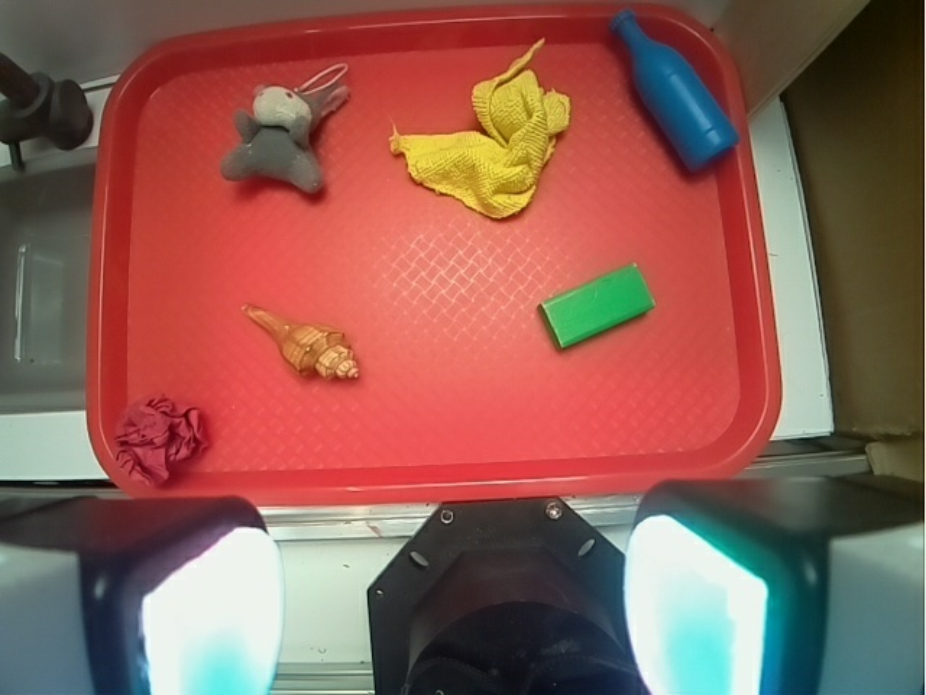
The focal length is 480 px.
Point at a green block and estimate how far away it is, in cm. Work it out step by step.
Location: (595, 306)
Edges: (547, 328), (648, 284)
Size in pixels = √((648 − 547)² + (328 − 284)²) = 110 px
Physical size ≈ 6.6 cm
Depth = focal length × physical size ÷ size in pixels = 480 × 6.6 ÷ 110 = 28.8 cm
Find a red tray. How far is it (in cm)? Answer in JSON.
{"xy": [434, 478], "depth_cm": 27.3}
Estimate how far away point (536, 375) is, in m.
0.287
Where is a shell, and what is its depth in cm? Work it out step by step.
Location: (304, 342)
Edges: (293, 367), (306, 324)
Size in pixels = √((306 − 293)² + (367 − 324)²) = 45 px
Physical size ≈ 2.6 cm
Depth = focal length × physical size ÷ size in pixels = 480 × 2.6 ÷ 45 = 27.7 cm
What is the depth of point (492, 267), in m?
0.295
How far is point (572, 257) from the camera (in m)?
0.294
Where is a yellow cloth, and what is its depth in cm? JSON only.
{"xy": [494, 138], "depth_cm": 29.7}
